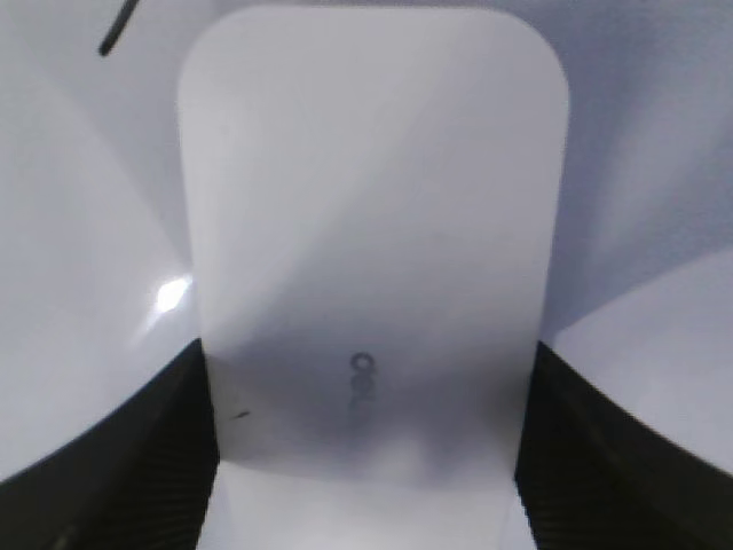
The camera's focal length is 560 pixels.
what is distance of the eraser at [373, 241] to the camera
3.7 inches

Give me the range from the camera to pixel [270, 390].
4.2 inches

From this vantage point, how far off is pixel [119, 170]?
5.2 inches

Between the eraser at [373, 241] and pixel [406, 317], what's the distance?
0.6 inches

